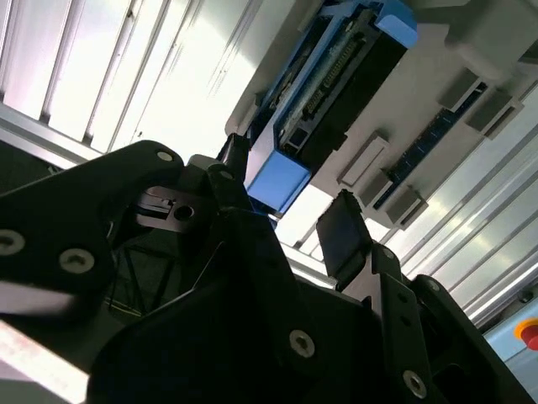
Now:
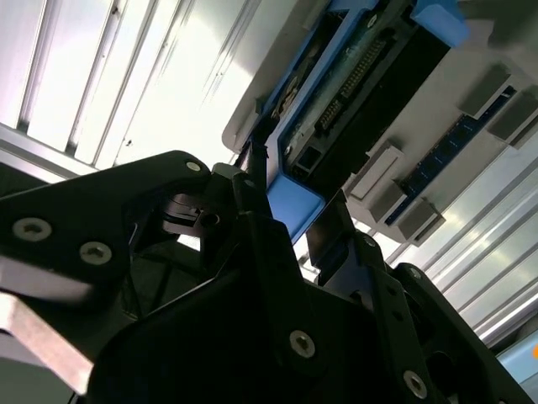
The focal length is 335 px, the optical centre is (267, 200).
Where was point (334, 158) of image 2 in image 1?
[319, 137]
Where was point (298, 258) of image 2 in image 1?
[291, 245]
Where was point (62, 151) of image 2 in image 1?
[80, 141]
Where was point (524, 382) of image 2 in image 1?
[506, 361]
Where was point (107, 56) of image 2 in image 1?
[122, 55]
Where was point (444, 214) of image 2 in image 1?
[428, 201]
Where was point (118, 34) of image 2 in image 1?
[133, 36]
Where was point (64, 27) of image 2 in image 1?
[84, 29]
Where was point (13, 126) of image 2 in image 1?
[36, 118]
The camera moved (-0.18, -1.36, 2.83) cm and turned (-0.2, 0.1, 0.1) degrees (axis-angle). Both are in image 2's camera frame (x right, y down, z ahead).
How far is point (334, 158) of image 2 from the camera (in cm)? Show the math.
Match in image 1: (319, 137)
Lens distortion: small
Without the rotation = (319, 137) rotated by (0.2, -0.1, -0.1) degrees = (318, 136)
Disparity in y = 136 - 158 = -22 px
Pixels from centre = 136 - 200 = -64 px
Depth = (focal length * move down - pixels from centre * move ahead) / disparity = (335 * (-1.36) - (-64) * 2.83) / (-22) = (-455.6 - (-181.12)) / (-22) = -274.48 / (-22) = 12.5 cm
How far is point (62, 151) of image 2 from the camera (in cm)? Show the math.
Match in image 1: (80, 141)
Lens distortion: small
Without the rotation = (80, 141) rotated by (0.2, -0.1, -0.1) degrees = (79, 140)
Disparity in x = 79 - 62 = 17 px
Pixels from centre = 79 - 267 = -188 px
Depth = (focal length * move right - pixels from centre * move ahead) / disparity = (335 * (-0.18) - (-188) * 2.83) / 17 = (-60.3 - (-532.04)) / 17 = 471.74 / 17 = 27.7 cm
